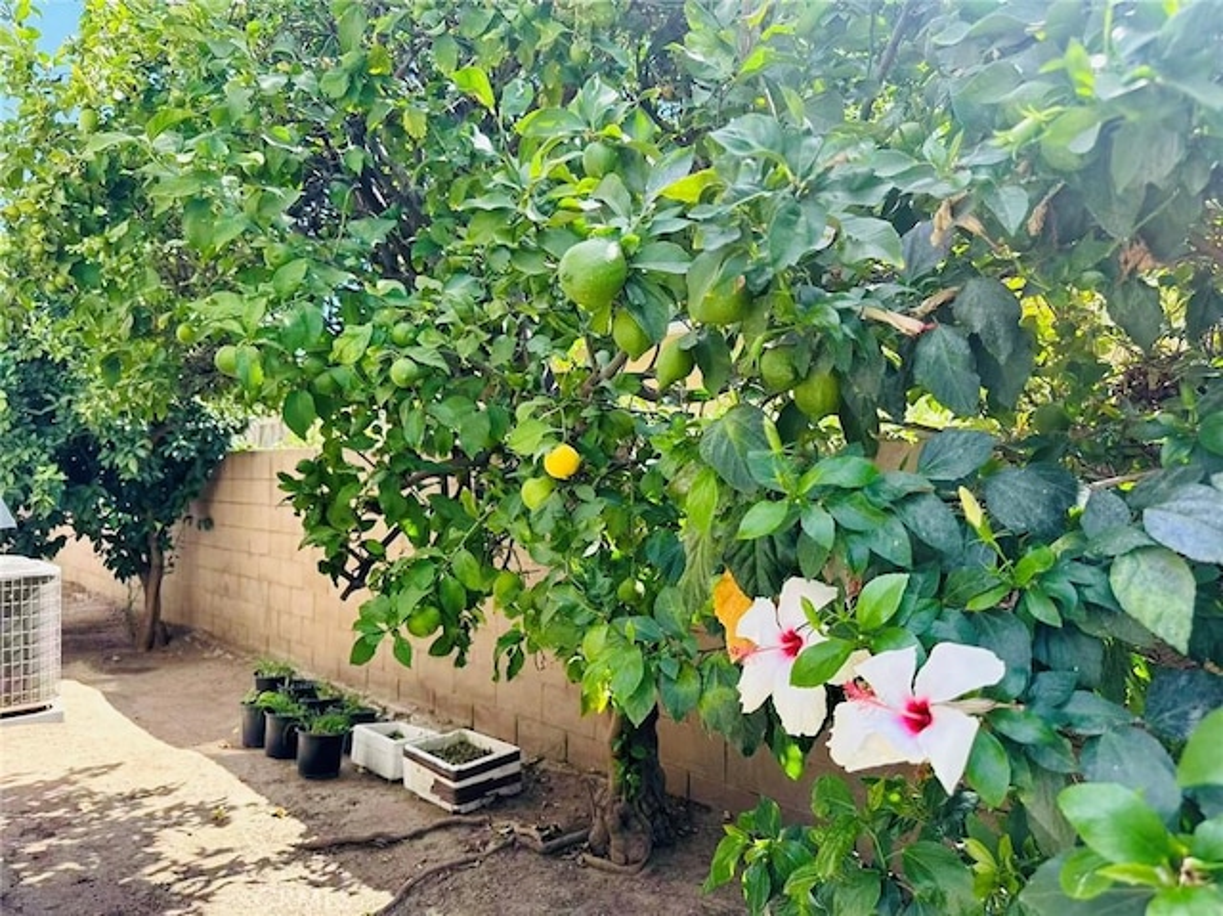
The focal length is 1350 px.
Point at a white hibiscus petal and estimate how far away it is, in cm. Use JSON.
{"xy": [948, 744], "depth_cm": 87.7}
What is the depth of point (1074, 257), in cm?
102.9
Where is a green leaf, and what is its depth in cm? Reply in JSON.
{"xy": [1116, 823], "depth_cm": 80.1}
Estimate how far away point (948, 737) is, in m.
0.879
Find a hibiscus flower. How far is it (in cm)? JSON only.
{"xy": [914, 710], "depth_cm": 89.3}
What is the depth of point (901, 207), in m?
1.121
